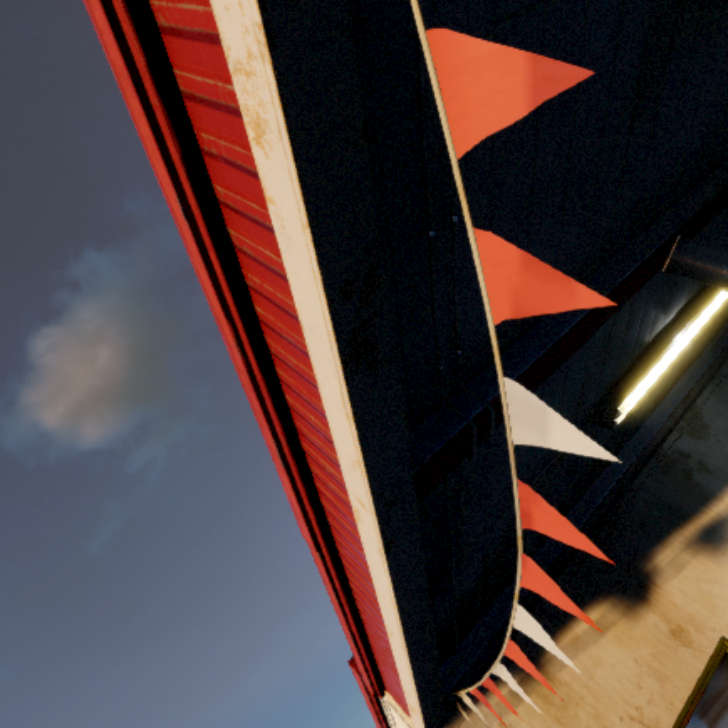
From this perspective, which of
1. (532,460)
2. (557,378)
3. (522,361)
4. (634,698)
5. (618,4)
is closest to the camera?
(618,4)

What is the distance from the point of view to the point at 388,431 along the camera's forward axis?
2170mm

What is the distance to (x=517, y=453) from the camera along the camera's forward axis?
4.24m

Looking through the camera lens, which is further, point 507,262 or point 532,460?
point 532,460

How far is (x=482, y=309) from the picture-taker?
2.84m

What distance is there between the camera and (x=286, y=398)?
2561 mm

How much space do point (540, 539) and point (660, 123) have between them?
14.4 feet

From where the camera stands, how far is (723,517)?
20.6 feet

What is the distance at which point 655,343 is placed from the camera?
5577 mm

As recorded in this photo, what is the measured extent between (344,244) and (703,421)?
24.4 feet

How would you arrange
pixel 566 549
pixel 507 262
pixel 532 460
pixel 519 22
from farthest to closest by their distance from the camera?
pixel 566 549 → pixel 532 460 → pixel 519 22 → pixel 507 262

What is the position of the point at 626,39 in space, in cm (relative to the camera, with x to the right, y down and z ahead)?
(134, -166, 258)

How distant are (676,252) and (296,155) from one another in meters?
3.72

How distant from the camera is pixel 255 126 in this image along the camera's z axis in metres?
1.33

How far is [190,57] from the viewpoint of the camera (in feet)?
4.70

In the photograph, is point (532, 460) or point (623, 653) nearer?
point (532, 460)

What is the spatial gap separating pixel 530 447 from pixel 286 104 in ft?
12.3

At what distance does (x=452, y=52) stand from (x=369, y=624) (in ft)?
13.4

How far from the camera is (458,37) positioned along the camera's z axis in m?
1.07

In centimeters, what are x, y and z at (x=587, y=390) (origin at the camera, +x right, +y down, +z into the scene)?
(201, 22, 476)

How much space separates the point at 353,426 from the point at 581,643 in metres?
4.97

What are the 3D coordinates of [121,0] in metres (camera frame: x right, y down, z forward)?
(-0.64, -0.97, 1.39)

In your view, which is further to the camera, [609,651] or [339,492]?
[609,651]
